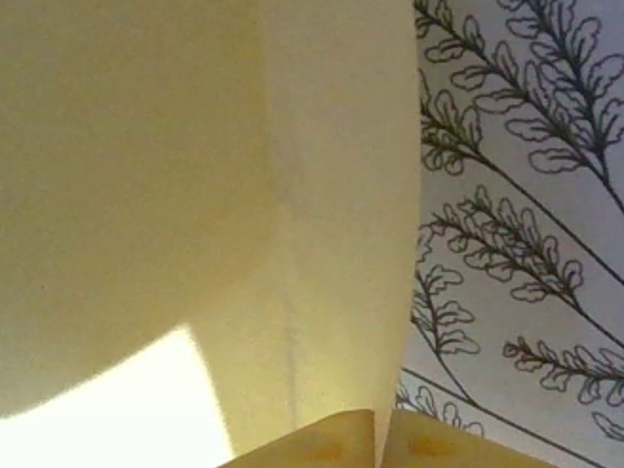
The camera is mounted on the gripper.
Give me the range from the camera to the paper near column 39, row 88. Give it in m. It's 0.101 m away.
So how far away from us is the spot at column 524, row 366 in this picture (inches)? 3.3 in, roughly.
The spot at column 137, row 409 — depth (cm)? Approximately 11.8 cm.
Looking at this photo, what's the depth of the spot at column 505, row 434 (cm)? About 8.9 cm.
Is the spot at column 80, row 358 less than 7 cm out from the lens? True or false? false
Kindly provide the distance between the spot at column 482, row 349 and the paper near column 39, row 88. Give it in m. Around 0.067 m, point to point.
